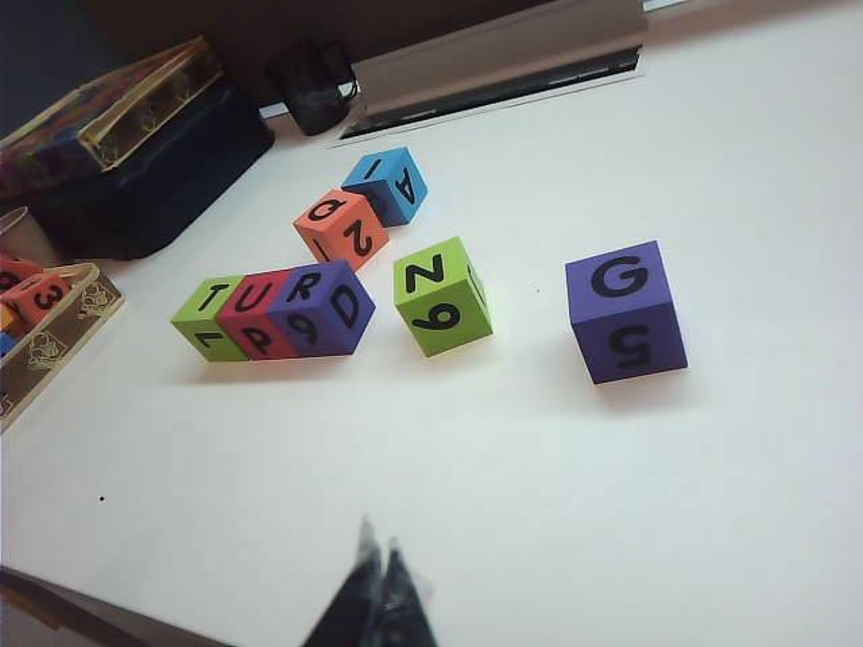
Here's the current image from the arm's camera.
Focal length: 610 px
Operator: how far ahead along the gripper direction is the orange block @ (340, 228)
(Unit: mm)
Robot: 417
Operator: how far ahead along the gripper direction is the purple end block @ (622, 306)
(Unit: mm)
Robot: 207
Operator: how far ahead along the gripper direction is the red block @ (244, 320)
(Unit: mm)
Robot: 329
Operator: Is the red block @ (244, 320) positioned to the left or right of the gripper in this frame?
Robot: left
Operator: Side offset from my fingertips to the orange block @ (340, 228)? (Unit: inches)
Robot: 3.3 left
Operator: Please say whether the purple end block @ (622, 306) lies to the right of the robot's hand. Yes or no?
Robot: Yes
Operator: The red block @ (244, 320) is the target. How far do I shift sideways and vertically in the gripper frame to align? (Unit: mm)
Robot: 144 left / 159 down
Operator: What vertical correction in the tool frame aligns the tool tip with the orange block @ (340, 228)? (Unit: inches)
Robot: 4.8 down
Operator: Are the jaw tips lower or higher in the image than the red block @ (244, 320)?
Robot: Lower
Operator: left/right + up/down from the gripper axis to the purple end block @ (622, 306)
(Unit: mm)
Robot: 97 right / 73 down
